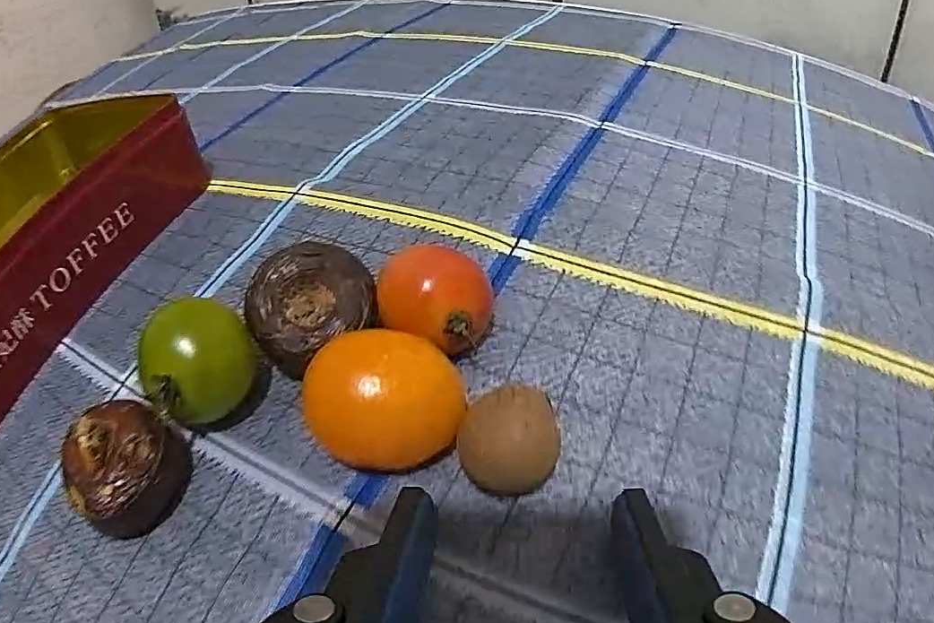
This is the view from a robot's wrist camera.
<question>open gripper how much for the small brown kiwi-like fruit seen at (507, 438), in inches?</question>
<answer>Approximately 0.9 inches</answer>
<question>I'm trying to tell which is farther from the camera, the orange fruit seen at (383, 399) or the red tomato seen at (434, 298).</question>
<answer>The red tomato</answer>
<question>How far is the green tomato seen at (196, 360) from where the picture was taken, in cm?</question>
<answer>Approximately 12.6 centimetres</answer>
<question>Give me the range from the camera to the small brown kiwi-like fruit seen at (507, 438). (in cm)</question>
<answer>Approximately 12.1 centimetres</answer>
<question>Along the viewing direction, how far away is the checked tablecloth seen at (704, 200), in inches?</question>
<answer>Approximately 8.4 inches</answer>
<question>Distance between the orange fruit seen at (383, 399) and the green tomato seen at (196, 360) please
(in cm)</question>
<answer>Approximately 5.5 centimetres</answer>
